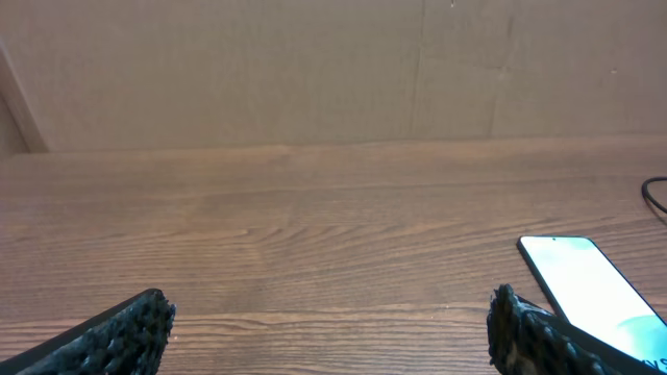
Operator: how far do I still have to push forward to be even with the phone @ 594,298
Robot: Approximately 5.9 inches.
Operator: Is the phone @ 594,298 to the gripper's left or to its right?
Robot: Right.
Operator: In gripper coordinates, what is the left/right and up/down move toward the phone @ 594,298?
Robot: Right by 8.9 inches; down by 5.6 inches.
